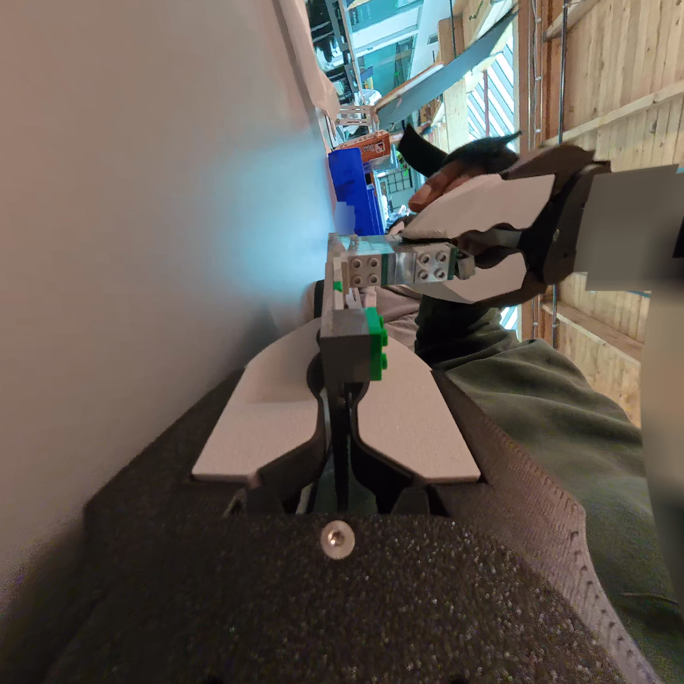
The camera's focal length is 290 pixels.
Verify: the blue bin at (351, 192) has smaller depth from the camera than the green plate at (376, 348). Nope
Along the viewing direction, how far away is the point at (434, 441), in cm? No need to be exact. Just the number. 7
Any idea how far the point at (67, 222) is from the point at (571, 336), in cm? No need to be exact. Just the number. 544
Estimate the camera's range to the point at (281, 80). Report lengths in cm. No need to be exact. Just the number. 35
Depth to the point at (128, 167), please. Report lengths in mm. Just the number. 110
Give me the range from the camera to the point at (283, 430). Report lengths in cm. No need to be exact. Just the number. 7
